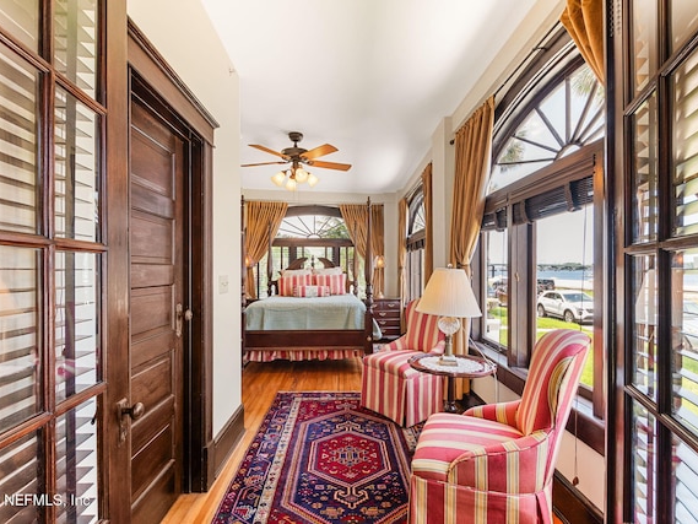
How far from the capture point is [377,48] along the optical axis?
2.23 m

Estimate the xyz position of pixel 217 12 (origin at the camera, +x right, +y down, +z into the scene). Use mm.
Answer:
(-726, -1376, 1937)

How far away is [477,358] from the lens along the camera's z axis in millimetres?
2466

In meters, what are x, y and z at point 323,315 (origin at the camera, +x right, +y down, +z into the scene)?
(-0.33, 0.68, 4.44)

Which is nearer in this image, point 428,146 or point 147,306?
point 147,306

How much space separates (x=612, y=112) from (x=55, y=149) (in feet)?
4.12

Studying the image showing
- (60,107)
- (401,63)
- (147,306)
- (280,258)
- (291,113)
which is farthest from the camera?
(280,258)

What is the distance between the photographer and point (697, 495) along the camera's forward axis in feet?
2.02

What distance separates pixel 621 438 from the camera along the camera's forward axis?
0.83 metres

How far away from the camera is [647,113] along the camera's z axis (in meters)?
0.75

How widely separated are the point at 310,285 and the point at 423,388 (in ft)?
11.8

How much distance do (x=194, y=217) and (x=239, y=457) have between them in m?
1.59

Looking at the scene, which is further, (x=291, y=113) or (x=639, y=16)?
(x=291, y=113)

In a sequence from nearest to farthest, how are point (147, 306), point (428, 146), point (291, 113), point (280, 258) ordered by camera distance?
1. point (147, 306)
2. point (291, 113)
3. point (428, 146)
4. point (280, 258)

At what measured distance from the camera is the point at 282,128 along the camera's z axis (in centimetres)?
362

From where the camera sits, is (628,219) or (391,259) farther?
(391,259)

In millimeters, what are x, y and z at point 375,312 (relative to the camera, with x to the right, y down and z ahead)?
(459, 858, 5987)

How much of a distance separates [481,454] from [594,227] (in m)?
1.22

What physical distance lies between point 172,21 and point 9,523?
72.0 inches

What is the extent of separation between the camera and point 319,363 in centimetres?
471

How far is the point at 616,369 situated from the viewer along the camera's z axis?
2.80 feet

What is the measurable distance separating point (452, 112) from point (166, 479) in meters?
3.42

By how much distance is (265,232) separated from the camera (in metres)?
6.69
